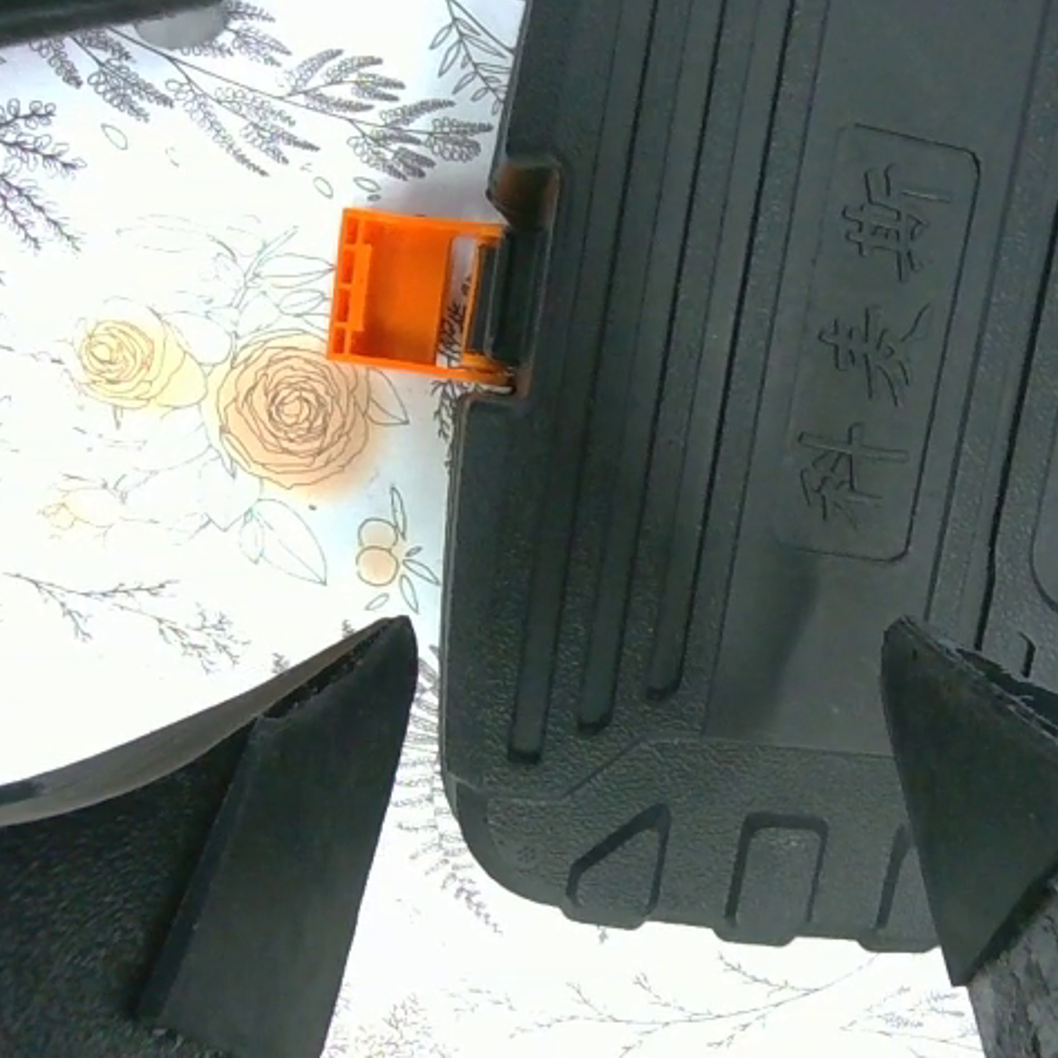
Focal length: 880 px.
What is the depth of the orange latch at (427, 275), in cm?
20.8
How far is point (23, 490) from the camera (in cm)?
21.0
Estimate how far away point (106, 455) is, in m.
0.211
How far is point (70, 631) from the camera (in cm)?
21.6
